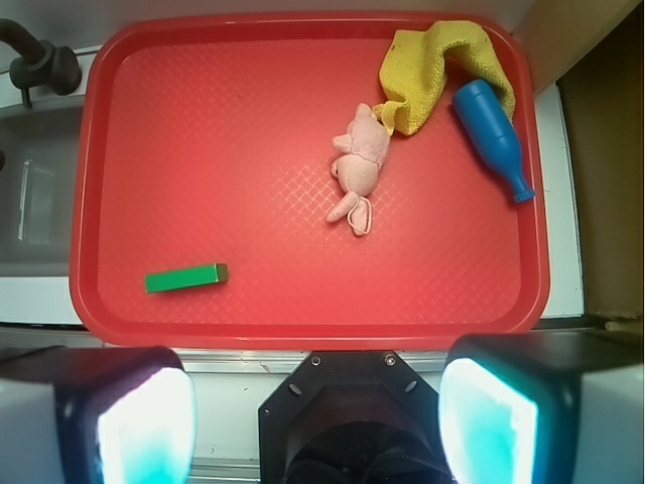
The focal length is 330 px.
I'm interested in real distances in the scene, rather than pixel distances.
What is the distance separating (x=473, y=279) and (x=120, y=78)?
383 millimetres

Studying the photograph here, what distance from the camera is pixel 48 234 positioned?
321 millimetres

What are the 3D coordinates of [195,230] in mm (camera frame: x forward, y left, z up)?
(294, 99, 15)

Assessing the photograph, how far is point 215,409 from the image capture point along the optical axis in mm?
289

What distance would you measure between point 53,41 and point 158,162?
0.671 feet

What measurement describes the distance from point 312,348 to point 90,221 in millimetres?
231

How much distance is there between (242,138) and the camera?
301 millimetres

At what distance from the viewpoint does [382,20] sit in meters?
0.292

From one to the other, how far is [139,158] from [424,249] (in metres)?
0.272

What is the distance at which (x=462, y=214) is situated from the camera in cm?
28.7

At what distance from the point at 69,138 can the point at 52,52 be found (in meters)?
0.088

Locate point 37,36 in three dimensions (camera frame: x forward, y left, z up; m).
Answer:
(0.320, 0.292, 0.228)

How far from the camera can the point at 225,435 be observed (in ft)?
0.940

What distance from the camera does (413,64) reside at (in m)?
0.283

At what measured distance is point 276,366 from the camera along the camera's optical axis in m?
0.288

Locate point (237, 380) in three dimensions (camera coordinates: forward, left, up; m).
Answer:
(0.291, 0.061, -0.118)

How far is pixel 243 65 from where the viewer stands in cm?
30.9

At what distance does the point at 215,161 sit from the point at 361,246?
0.497ft
